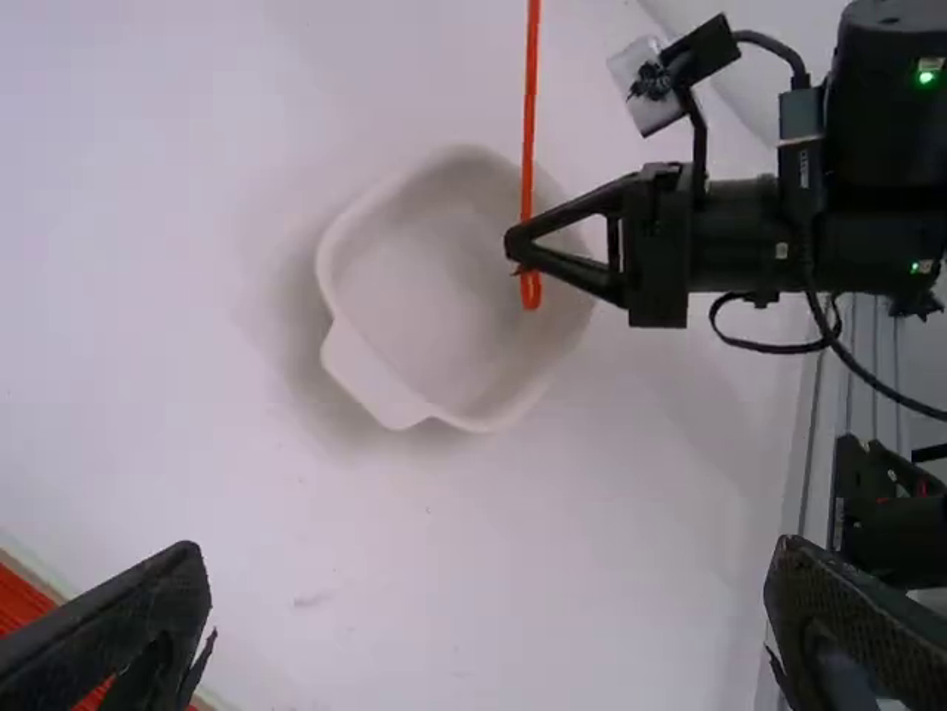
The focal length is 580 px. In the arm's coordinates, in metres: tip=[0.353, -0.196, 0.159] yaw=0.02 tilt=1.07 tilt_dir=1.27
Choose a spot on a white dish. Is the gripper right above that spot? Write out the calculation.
White dish: pixel (416, 317)
Where the gripper would land: (259, 648)
Gap right in the picture ~ 0.057 m
Gap up in the picture ~ 0.182 m
Picture right, in the arm's axes = (cos(yaw), sin(yaw)) = (cos(0.02), sin(0.02)) = (1.000, 0.020)
Picture up, in the arm's axes = (-sin(yaw), cos(yaw)) = (-0.020, 1.000)
Move = gap right * picture right + gap up * picture up = 0.057 * (1.000, 0.020) + 0.182 * (-0.020, 1.000) = (0.053, 0.183) m
Target = tip + move = (0.353, -0.196) + (0.053, 0.183) = (0.406, -0.013) m
Distance to move = sqrt(0.053**2 + 0.183**2) = 0.191 m
Lined up (within 0.02 m)? 0.191 >= 0.02, so no
